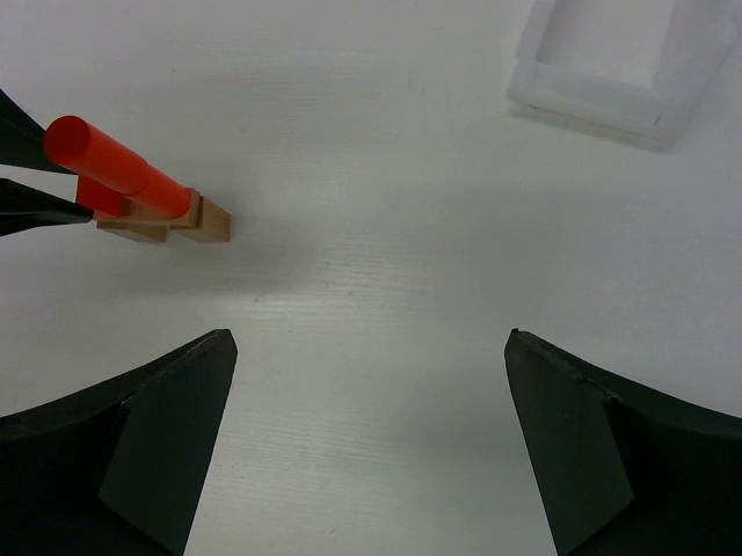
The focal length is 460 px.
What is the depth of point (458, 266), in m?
0.348
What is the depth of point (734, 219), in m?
0.334
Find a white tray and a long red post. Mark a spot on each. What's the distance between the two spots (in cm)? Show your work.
White tray: pixel (615, 59), depth ≈ 35.5 cm
Long red post: pixel (117, 166), depth ≈ 23.4 cm
Offset in the image plane ≈ 34.3 cm
Depth offset = 35.5 − 23.4 = 12.1 cm
Straight-line distance = √(offset in the image plane² + depth offset²) = √(34.3² + 12.1²) = 36.4 cm
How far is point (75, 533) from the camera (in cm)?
7.3
